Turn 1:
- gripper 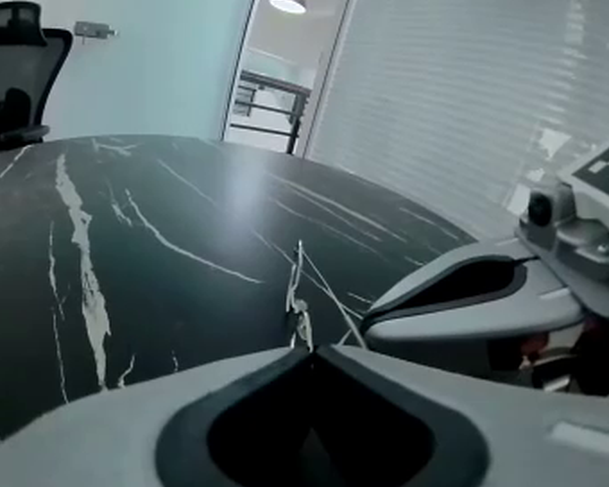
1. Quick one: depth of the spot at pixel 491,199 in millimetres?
491 millimeters
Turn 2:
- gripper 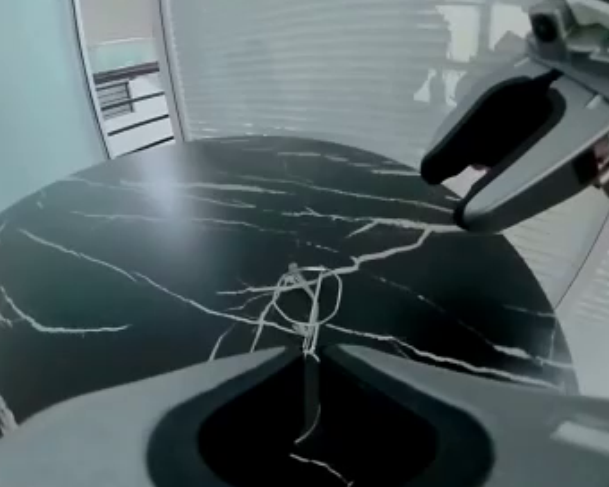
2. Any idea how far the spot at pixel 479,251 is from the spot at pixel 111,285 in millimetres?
333 millimeters
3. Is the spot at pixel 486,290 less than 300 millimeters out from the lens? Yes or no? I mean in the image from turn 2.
Yes
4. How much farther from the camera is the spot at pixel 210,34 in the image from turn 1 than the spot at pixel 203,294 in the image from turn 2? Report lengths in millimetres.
1047 millimeters
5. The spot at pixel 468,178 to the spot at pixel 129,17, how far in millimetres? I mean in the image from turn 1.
1672 millimeters
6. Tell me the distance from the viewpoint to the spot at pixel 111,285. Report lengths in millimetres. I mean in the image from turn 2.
212 millimeters
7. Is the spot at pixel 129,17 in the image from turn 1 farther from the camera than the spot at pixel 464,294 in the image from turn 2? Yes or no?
Yes
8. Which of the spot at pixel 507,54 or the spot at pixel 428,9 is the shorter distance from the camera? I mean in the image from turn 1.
The spot at pixel 507,54
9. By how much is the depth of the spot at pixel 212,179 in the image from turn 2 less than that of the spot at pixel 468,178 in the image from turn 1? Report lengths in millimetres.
150 millimeters
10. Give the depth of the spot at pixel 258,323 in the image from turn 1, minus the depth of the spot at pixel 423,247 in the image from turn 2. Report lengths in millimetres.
-59 millimeters
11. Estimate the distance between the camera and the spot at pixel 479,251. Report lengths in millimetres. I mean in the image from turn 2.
225 millimeters
